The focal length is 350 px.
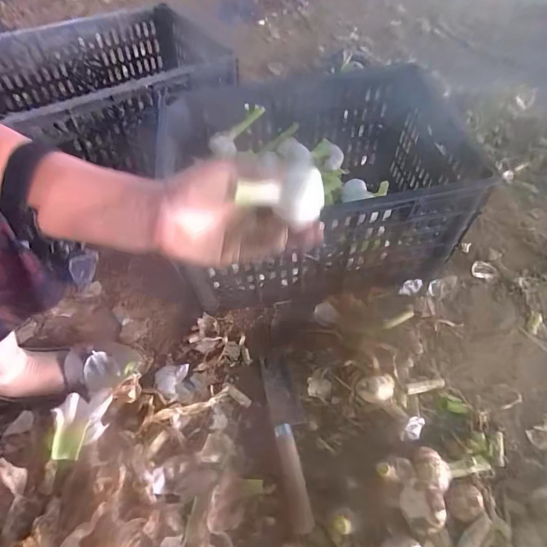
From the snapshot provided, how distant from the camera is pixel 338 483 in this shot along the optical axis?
459 millimetres

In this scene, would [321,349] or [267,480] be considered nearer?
[267,480]

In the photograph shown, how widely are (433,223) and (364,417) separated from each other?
0.292m

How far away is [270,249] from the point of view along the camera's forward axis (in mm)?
302

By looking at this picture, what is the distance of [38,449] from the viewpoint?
44.6cm

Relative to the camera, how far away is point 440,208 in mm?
464

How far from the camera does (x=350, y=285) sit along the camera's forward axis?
596mm

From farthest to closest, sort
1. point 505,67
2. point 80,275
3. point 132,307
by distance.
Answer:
1. point 505,67
2. point 132,307
3. point 80,275

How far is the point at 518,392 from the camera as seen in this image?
511 mm

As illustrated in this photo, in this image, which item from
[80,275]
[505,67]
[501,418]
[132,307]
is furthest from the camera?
[505,67]

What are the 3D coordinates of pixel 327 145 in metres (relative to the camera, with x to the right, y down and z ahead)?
(0.099, -0.235, 0.638)

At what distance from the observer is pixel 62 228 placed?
28.2 centimetres

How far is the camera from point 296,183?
29.6cm

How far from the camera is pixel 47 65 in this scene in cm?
71.8

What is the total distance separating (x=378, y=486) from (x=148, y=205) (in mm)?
440

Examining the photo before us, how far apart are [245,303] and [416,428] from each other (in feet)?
1.043

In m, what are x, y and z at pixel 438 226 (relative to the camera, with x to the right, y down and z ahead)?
(0.237, -0.068, 0.498)

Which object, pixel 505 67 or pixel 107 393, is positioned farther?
pixel 505 67

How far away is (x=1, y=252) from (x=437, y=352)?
560 mm

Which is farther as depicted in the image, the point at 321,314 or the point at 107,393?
the point at 321,314

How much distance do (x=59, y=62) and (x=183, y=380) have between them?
70.4cm

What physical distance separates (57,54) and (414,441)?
964 millimetres

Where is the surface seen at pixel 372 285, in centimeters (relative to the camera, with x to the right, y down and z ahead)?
(17.2, 2.2, 60.6)
